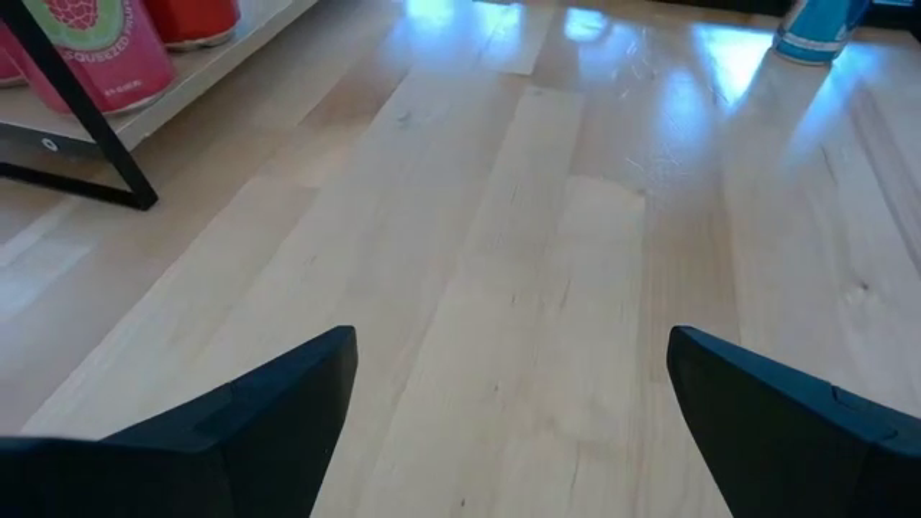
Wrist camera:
> Sideways and up-down adjustment to point the claw at the red canned beverage at pixel column 101, row 30?
17.8 cm to the left and 8.4 cm up
> How far is the blue can at pixel column 816, row 28 displaced sideways from the gripper fingers?
27.3 cm to the right
> sideways move needed to align with the red can at pixel column 196, row 22?
17.0 cm to the left
> How far forward of the tool tip is the red canned beverage at pixel column 101, row 30, along the tool axis?
13.9 cm
> Distance the end effector must still advance to come level with the blue can at pixel column 816, row 28?
31.9 cm
> I need the approach-axis distance from the fingertips to the red can at pixel column 196, row 22.
20.9 cm
